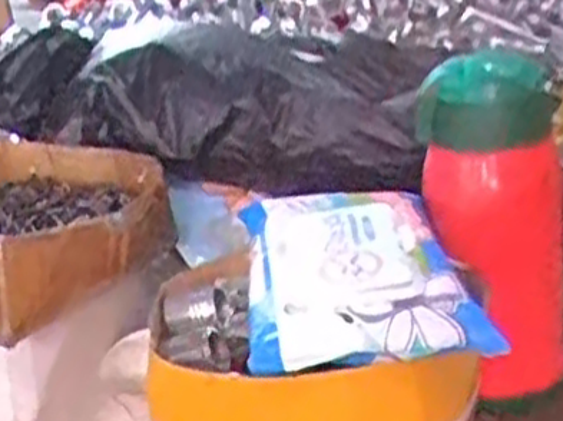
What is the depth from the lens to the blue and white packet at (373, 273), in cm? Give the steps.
Opposite edges: (249, 341), (509, 343)
True span across the line of sight ≈ 13.3 cm
Span in the image = √((509 − 249)² + (343 − 341)²) = 260 px
Focal length ≈ 960 px
Distance = focal length × true span ÷ span in the image = 960 × 13.3 ÷ 260 = 49.1 cm
